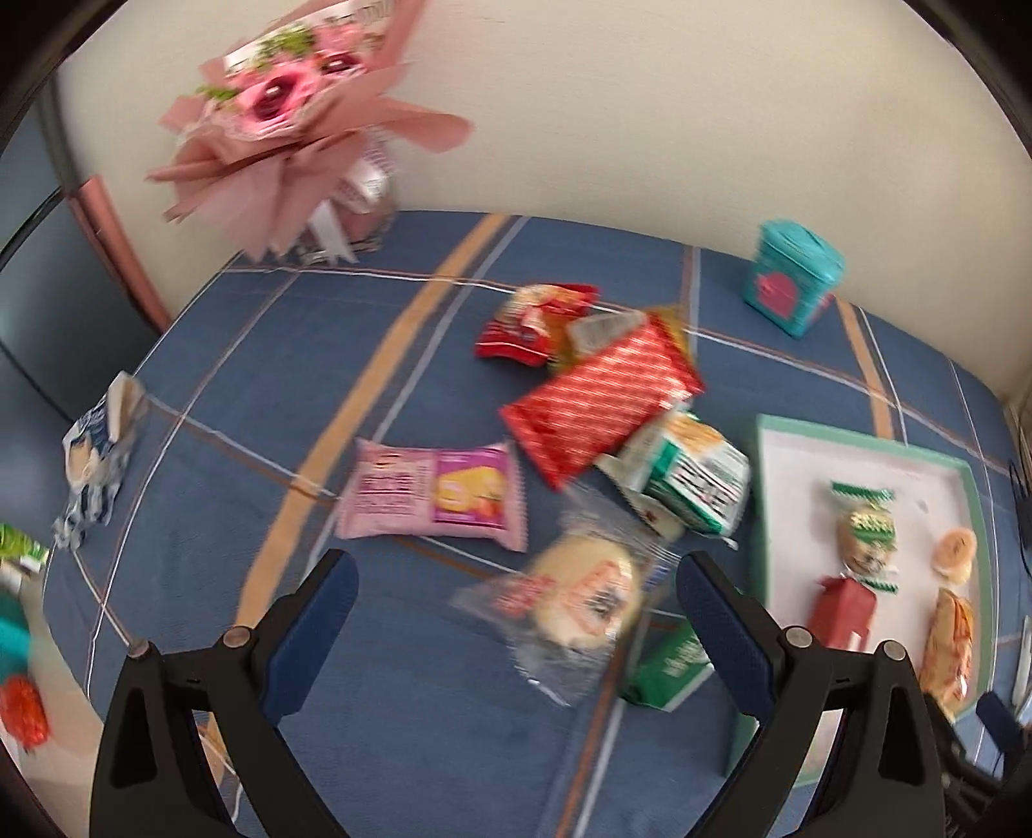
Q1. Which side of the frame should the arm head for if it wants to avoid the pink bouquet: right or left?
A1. Right.

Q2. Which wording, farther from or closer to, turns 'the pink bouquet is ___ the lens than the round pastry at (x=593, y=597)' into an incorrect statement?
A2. Closer to.

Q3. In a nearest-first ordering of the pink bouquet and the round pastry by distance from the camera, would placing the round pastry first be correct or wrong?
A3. Correct.

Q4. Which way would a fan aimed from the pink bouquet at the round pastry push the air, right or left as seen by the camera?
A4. Right.

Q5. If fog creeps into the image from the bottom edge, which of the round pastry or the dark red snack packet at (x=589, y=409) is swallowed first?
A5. The round pastry.

